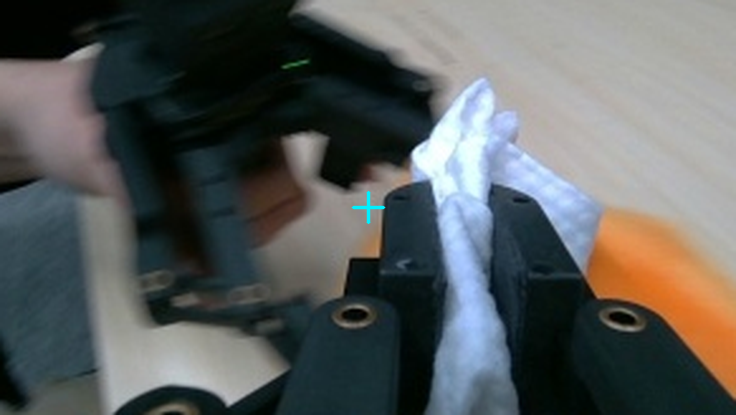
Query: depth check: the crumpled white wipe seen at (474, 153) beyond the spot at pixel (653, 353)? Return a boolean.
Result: True
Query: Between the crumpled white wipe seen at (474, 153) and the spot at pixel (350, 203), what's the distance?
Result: I'd say 7.9in.
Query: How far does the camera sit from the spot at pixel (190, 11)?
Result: About 5.5in from the camera.
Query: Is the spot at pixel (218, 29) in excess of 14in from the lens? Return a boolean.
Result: False
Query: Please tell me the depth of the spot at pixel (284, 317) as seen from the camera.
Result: 5.3in, roughly.
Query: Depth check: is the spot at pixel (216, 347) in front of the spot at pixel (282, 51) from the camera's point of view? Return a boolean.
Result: False
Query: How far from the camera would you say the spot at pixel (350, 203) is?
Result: Somewhere near 12.2in.
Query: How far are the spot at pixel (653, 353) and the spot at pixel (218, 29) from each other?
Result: I'd say 5.1in.
